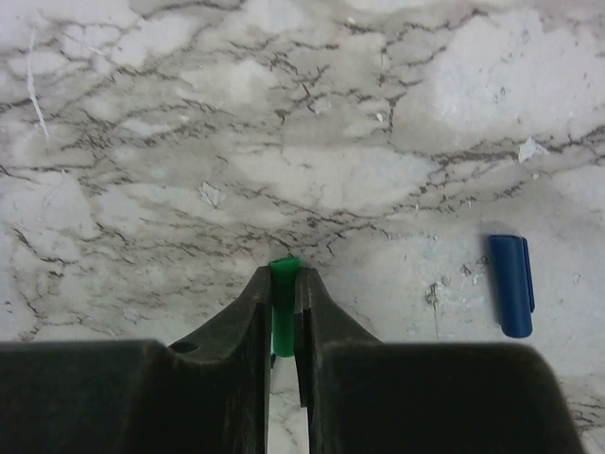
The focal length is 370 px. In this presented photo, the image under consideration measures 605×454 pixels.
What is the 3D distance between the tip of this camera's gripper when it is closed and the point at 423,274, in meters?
0.055

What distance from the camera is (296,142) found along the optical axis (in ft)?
0.468

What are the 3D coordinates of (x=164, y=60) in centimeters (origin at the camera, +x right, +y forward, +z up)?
(-5.3, 14.0, 6.4)

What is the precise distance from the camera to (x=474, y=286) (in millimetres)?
149

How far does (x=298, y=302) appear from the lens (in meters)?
0.106

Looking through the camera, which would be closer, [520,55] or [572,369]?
[520,55]

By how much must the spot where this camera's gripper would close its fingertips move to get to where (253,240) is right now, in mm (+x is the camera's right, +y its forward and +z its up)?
(-14, 4, 13)

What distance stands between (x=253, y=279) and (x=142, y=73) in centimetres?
9.1

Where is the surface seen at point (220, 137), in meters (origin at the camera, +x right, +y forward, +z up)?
(-0.033, 0.145, 0.036)

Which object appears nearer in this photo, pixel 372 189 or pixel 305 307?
pixel 305 307

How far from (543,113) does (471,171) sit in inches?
1.23

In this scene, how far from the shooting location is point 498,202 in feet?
0.462

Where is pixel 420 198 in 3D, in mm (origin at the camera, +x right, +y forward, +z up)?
(45, 143, 12)

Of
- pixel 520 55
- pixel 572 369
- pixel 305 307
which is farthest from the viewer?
pixel 572 369

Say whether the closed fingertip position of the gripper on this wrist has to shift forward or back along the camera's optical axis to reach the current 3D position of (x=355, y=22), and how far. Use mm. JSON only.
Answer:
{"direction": "back", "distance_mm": 18}

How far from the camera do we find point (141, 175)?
0.152 metres

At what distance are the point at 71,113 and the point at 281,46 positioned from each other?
0.291 feet

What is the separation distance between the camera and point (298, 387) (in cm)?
4.8

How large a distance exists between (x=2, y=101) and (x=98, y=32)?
51 millimetres

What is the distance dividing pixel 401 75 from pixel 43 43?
138 mm

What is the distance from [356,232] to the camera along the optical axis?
149 mm

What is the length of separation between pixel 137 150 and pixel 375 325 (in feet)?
0.399

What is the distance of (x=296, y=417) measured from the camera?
2.38 inches

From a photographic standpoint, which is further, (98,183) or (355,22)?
(98,183)

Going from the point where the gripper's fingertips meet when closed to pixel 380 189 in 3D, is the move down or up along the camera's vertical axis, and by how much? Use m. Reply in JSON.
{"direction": "up", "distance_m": 0.033}

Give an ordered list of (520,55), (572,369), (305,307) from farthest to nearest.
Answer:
1. (572,369)
2. (520,55)
3. (305,307)

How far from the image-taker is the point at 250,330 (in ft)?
0.284
